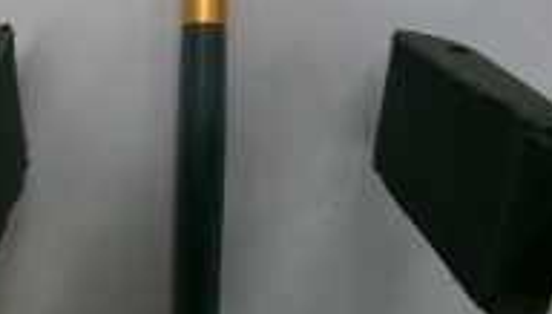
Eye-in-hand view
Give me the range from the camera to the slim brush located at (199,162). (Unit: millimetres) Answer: That's 105 mm.
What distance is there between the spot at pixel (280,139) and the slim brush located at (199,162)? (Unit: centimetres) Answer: Close to 1.6 cm.
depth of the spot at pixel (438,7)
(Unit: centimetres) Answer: Looks like 11.7 cm.
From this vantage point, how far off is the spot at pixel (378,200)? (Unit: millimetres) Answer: Approximately 116 mm.
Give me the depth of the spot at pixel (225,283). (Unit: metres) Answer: Its depth is about 0.111 m.
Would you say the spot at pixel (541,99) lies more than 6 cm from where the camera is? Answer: Yep
